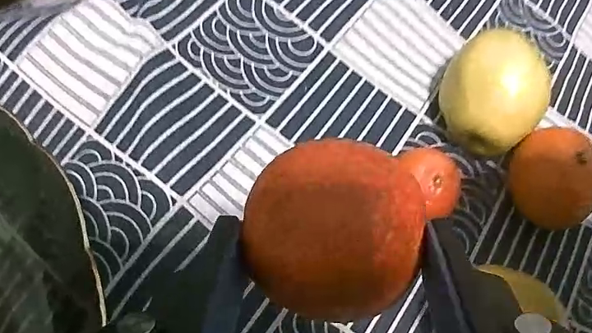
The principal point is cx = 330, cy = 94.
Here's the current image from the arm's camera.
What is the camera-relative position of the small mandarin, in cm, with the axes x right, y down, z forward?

[5.5, 4.3, 25.4]

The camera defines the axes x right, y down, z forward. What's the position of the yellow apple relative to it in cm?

[9.7, -0.4, 28.7]

